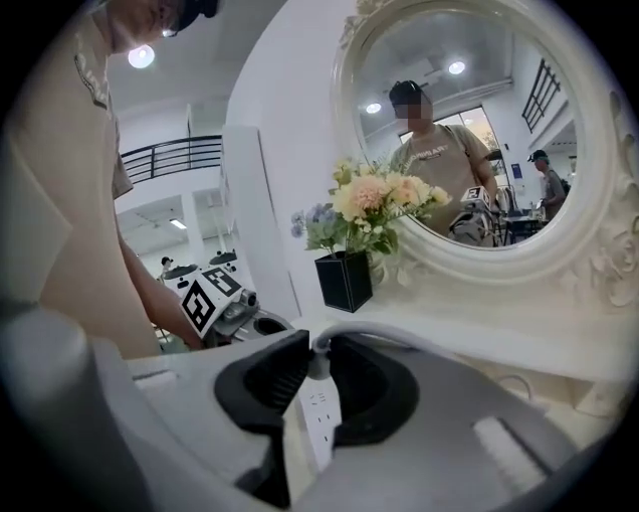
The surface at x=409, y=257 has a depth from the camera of 28.8 centimeters.
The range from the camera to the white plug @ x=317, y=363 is 9.9 centimeters.
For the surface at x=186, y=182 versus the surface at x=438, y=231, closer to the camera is the surface at x=438, y=231.
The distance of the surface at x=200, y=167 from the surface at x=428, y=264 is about 373.9 centimeters.
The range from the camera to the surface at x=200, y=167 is 230.8 centimeters.
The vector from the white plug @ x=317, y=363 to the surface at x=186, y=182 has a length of 353.4 centimeters.
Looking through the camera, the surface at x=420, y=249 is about 25.9 centimeters away.
